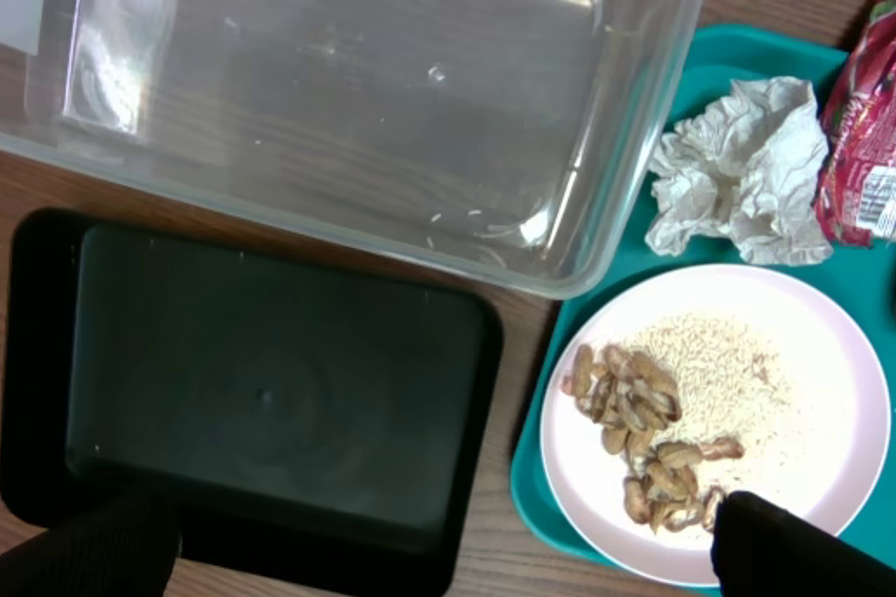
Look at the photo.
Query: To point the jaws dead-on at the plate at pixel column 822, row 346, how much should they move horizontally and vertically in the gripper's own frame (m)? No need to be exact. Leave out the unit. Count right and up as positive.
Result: [0.20, -0.08]
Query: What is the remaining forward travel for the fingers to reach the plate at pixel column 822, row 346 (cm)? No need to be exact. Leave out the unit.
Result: 20
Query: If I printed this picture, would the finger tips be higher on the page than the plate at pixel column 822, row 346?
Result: no
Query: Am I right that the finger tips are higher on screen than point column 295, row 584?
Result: yes
